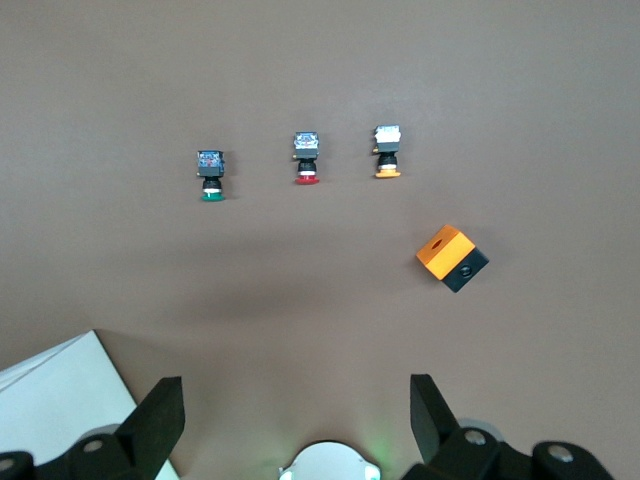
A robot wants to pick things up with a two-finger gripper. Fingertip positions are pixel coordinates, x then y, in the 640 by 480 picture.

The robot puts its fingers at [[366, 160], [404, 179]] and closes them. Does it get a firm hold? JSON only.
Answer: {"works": true}

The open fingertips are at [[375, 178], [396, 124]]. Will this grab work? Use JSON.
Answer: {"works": true}

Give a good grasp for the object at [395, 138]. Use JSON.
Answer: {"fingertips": [[366, 152], [402, 151]]}

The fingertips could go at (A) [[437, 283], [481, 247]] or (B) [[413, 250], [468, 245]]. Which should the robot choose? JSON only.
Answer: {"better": "A", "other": "finger_hits_object"}

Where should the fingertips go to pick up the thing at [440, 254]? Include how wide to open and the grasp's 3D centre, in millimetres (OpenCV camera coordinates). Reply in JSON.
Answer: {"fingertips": [[430, 277], [471, 237]], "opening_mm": 88, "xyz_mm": [200, 25, 600]}

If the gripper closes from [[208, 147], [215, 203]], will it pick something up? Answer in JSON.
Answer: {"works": true}

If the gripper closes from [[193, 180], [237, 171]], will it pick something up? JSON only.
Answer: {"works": true}

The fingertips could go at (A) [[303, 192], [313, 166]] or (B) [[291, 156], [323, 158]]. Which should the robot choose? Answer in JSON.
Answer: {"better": "B", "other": "finger_hits_object"}

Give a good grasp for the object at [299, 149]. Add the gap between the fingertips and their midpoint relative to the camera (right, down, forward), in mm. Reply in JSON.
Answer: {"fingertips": [[290, 158], [325, 158]], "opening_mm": 56, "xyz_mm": [-23, -132, 615]}

